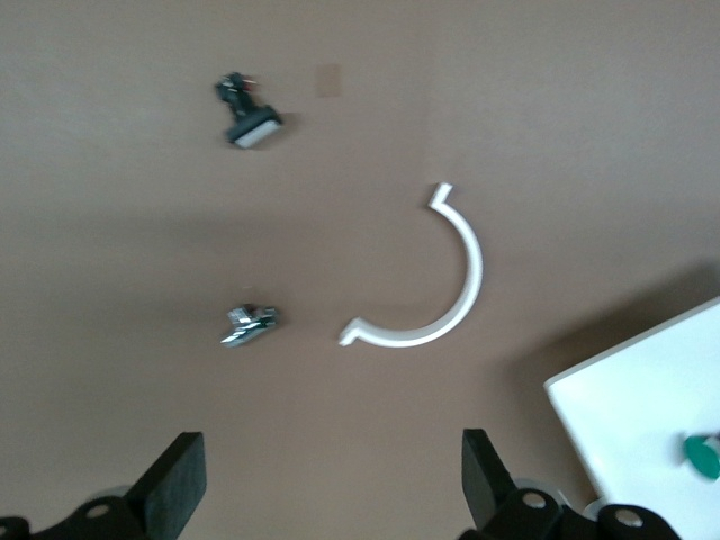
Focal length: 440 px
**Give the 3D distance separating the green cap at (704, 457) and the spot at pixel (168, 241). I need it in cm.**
60.8 centimeters

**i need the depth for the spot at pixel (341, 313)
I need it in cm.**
47.0 centimeters

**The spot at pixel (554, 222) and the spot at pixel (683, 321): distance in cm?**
14.5 centimeters

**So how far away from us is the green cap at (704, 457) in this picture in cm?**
45.6 centimeters

